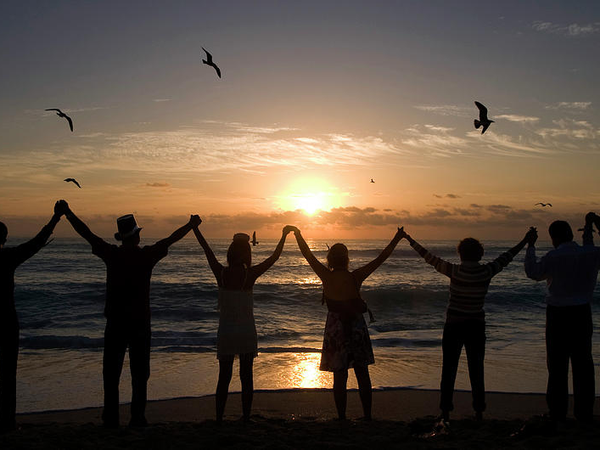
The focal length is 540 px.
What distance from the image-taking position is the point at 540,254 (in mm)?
58000

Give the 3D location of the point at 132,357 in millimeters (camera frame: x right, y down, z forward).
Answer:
(-1607, 1269, 5169)

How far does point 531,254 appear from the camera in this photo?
5404 millimetres

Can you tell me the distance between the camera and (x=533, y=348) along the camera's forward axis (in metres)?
12.1

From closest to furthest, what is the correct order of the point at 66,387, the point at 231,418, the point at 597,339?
the point at 231,418 < the point at 66,387 < the point at 597,339

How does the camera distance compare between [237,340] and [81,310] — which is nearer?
[237,340]

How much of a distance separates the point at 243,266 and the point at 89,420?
3031 millimetres

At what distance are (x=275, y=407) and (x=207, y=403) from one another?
0.97 metres

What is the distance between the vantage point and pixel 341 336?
219 inches

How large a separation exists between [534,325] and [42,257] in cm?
3828

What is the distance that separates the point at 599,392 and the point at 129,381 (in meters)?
7.17

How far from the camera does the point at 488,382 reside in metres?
8.93

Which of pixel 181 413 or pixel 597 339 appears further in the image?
pixel 597 339

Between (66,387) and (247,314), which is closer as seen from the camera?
(247,314)

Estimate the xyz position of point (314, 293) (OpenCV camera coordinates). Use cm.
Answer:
(61, 294, 2333)

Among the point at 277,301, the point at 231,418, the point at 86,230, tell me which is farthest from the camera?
the point at 277,301

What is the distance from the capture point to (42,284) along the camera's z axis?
25.0 meters

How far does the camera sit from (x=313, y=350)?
38.2 ft

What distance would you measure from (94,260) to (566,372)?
4026 centimetres

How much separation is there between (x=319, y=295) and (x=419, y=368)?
13.3 m

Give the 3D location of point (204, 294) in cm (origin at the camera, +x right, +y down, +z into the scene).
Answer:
(-403, 291, 2268)

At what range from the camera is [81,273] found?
100ft

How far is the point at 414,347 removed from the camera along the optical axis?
12.1m
